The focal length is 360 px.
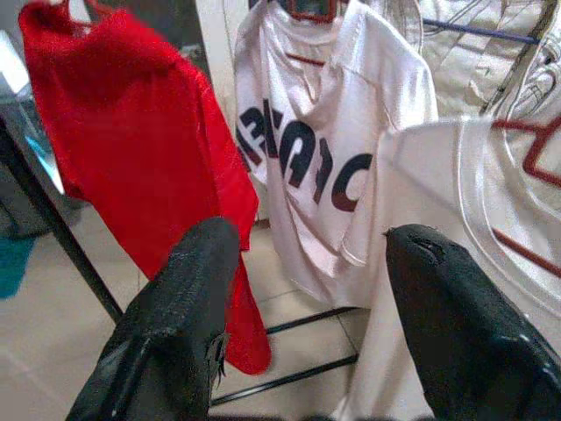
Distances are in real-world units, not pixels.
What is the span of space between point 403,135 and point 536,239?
0.149m

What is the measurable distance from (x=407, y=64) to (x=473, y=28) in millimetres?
205

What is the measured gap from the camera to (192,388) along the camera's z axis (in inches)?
2.62

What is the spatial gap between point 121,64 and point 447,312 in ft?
1.326

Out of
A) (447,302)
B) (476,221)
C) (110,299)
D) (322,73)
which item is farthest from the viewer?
(110,299)

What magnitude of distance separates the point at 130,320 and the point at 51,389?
3.538ft

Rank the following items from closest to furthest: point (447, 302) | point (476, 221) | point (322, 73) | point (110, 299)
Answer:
point (447, 302) → point (476, 221) → point (322, 73) → point (110, 299)

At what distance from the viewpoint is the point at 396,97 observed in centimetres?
40.8

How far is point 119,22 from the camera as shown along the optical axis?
342 millimetres

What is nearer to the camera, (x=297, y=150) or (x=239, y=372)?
(x=297, y=150)

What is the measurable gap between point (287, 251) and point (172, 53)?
47.6 centimetres

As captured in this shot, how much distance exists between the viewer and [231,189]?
0.391 meters

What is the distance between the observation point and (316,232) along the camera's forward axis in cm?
63.0

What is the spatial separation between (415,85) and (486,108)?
21.4 cm

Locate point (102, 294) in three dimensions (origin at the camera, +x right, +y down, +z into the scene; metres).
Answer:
(-0.330, 0.153, 0.654)

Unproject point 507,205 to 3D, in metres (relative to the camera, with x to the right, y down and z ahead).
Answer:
(0.184, -0.004, 0.291)

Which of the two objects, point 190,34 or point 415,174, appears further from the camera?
point 190,34

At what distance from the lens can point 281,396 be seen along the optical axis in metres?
0.833

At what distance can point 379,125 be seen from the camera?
44.6 cm

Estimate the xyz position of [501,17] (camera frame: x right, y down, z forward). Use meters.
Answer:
(0.297, -0.263, 0.480)

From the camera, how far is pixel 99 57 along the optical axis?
0.374 meters

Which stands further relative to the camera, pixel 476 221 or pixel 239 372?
pixel 239 372

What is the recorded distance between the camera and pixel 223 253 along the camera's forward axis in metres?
0.084
